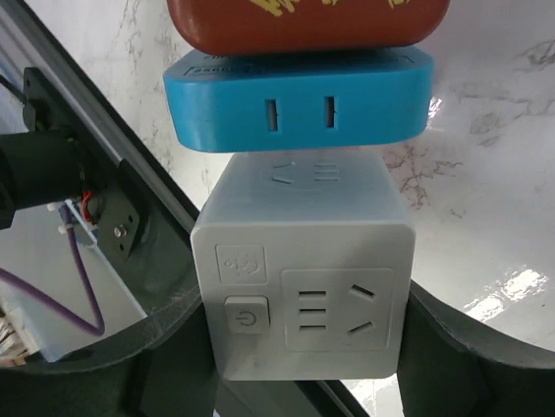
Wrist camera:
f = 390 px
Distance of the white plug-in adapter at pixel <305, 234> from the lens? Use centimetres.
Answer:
9.7 cm.
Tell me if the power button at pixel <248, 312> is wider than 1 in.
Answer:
No.
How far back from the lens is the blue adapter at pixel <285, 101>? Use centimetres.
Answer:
8.1 cm.
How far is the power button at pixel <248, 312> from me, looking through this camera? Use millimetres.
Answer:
107 mm.
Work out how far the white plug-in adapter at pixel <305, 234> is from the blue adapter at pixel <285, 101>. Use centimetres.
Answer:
3.3 cm.
